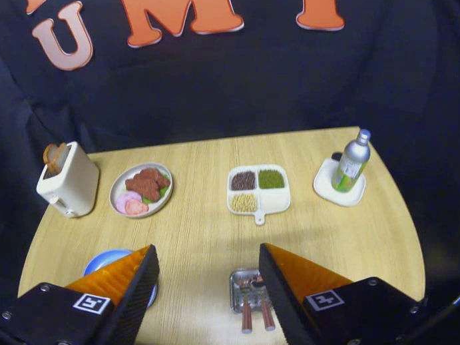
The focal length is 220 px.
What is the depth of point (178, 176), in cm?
64.5
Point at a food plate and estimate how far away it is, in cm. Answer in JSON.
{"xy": [120, 196], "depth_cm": 59.8}
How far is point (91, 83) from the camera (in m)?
0.691
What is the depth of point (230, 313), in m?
0.318
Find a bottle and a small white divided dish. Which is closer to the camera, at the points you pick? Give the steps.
Bottle: pixel (357, 152), depth: about 36.6 cm
Small white divided dish: pixel (271, 197), depth: about 50.6 cm
Compare the depths: 36.6 < 50.6
Closer to the camera: bottle
